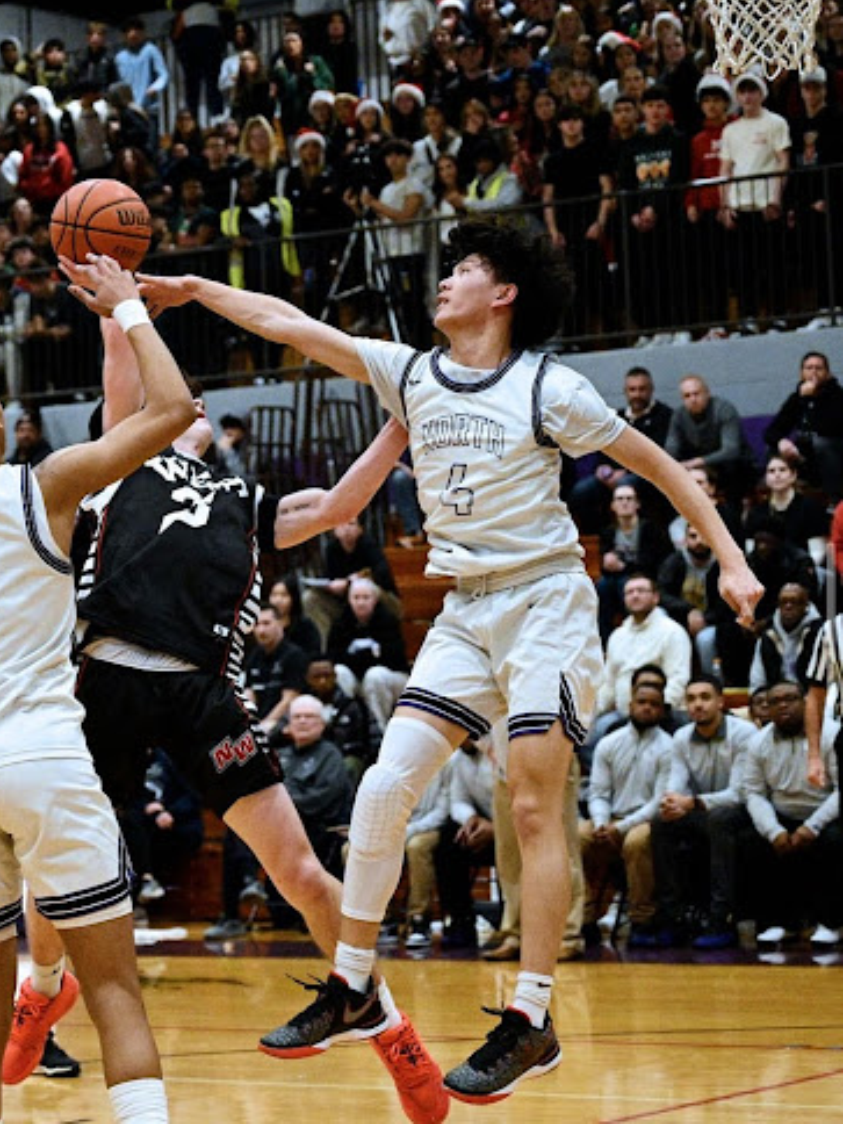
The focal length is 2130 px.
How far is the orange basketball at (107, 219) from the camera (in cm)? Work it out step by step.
Opposite edges: (49, 226), (152, 226)
Physical size ~ 31.0 cm
Size in pixels = 152 - 49 = 103 px
Depth = focal length * physical size / size in pixels = 2130 * 31.0 / 103 = 641.1 cm
